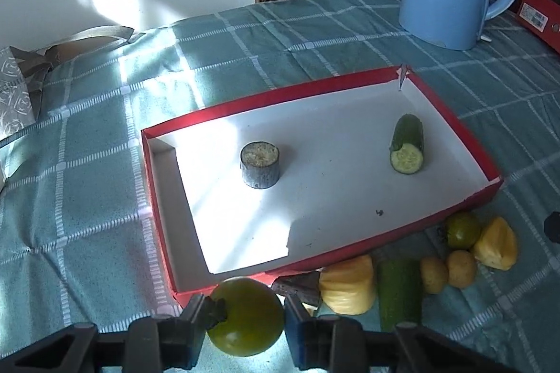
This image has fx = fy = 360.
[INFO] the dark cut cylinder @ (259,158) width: 1.3 in.
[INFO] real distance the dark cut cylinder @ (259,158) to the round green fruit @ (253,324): 7.6 in.
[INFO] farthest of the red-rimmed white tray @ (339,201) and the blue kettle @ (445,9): The blue kettle.
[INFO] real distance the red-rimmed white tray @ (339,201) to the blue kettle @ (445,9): 16.0 in.
